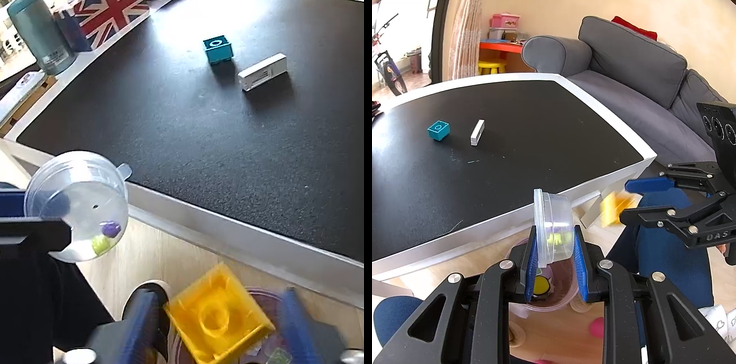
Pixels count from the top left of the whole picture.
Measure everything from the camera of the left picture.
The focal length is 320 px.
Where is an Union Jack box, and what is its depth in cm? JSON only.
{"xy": [109, 10], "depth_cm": 45.7}
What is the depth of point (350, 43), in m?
0.321
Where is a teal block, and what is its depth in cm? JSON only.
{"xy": [217, 49], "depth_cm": 32.7}
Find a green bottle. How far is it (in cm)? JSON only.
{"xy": [42, 34], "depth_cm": 39.9}
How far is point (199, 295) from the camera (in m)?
0.113
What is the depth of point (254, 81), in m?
0.300
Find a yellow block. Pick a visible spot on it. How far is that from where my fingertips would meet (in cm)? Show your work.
Where the fingertips would meet: pixel (217, 307), depth ≈ 12.9 cm
Yellow block: pixel (218, 323), depth ≈ 11.0 cm
Ahead = object depth − fingertip depth = 11.0 − 12.9 = -1.9 cm
Right of the fingertips ≈ 0.0 cm
Down from the fingertips ≈ 0.1 cm
Total distance = √(ahead² + right² + down²) = √((-1.9)² + 0.0² + 0.1²) = 1.9 cm
